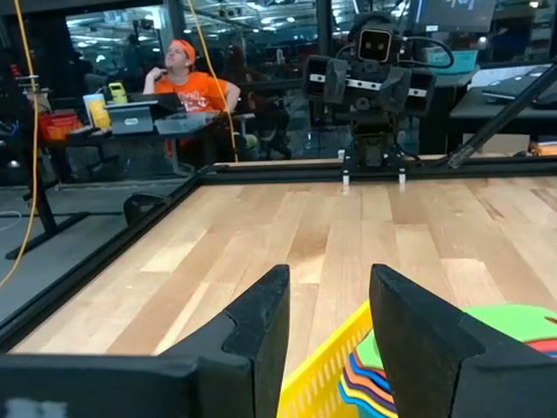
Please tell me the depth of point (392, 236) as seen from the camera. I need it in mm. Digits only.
517

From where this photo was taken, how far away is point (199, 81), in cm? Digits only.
279.2

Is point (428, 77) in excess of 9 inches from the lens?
yes

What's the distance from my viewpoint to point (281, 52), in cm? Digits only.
349.0

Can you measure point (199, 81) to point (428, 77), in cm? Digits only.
251.7

